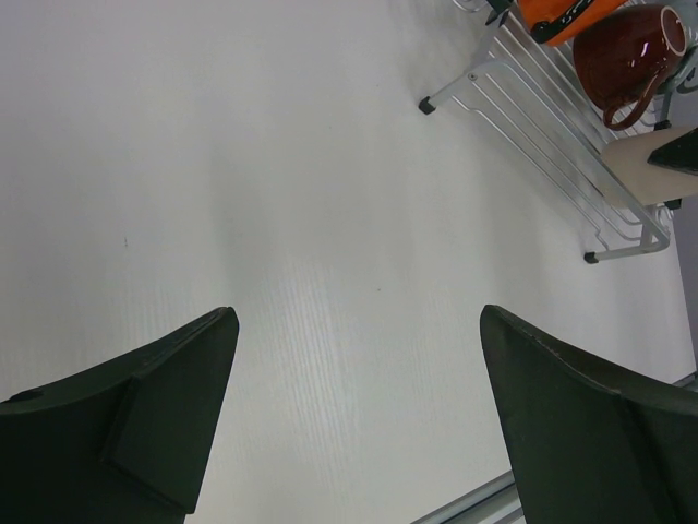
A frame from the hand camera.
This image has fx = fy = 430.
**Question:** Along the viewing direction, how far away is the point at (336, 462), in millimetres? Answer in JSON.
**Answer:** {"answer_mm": 348}

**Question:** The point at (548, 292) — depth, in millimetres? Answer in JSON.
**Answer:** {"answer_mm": 495}

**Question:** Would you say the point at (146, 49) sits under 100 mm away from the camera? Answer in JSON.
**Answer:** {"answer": false}

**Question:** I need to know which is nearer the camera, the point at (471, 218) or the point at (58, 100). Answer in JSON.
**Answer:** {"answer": "point at (58, 100)"}

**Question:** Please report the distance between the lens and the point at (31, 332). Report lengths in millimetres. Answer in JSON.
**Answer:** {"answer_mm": 258}

